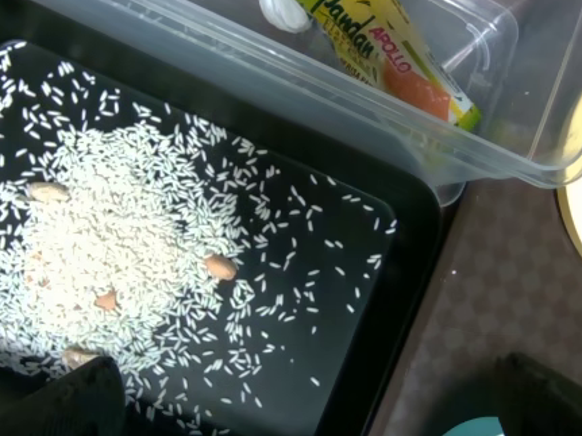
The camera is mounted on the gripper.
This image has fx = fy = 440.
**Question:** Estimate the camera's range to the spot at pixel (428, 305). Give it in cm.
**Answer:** 26.5 cm.

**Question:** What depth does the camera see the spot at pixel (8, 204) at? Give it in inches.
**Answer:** 9.4 in.

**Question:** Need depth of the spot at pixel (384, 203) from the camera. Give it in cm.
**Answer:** 26.2 cm.

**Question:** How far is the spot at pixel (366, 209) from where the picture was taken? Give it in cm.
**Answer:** 26.3 cm.

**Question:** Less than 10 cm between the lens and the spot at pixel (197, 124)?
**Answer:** No.

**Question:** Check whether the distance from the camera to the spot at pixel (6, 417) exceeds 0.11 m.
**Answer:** No.

